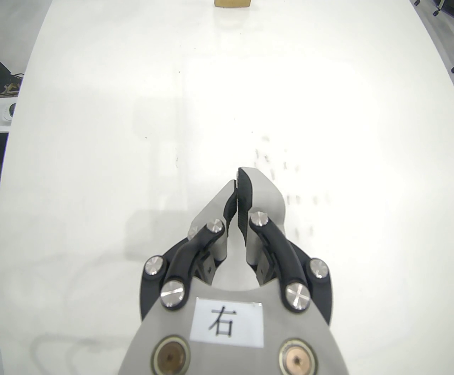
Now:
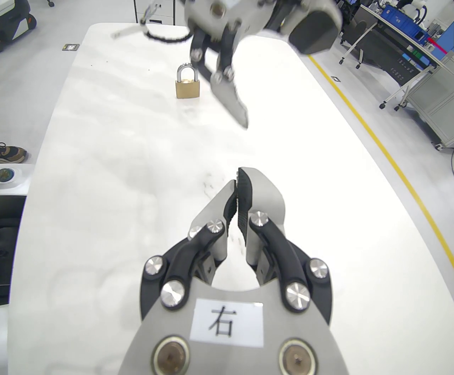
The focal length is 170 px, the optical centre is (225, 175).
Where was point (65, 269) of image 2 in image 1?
[56, 260]
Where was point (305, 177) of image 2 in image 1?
[400, 160]
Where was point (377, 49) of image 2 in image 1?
out of view
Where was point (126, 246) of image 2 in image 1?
[134, 238]
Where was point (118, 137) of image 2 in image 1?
[126, 68]
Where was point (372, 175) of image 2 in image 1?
out of view
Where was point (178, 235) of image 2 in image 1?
hidden
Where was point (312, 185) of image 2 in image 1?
[408, 173]
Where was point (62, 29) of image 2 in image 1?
out of view
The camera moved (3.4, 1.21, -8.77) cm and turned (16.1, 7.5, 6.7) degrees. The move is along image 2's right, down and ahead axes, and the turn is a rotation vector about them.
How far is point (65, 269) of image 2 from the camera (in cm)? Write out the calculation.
In image 1: (56, 260)
Lens distortion: too large to triangulate
Estimated depth ~ 16.8 cm
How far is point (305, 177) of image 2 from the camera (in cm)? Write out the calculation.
In image 1: (400, 160)
Lens distortion: too large to triangulate
Estimated depth ~ 28.9 cm
